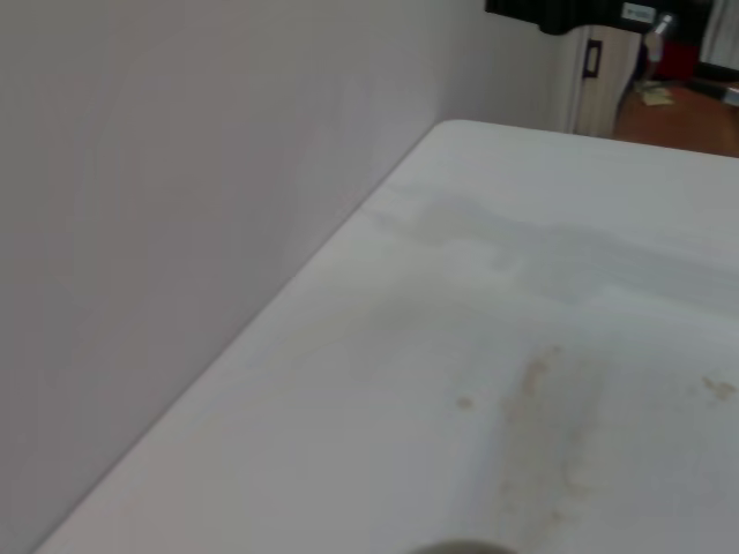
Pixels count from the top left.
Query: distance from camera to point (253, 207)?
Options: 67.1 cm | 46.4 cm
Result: 46.4 cm
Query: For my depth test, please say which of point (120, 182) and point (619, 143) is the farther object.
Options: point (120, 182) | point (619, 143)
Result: point (619, 143)
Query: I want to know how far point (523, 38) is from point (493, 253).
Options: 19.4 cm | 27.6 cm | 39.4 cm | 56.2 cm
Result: 56.2 cm
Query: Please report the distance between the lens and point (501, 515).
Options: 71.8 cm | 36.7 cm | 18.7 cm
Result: 36.7 cm
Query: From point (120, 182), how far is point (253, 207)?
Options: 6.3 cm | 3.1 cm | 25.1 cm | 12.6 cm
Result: 12.6 cm
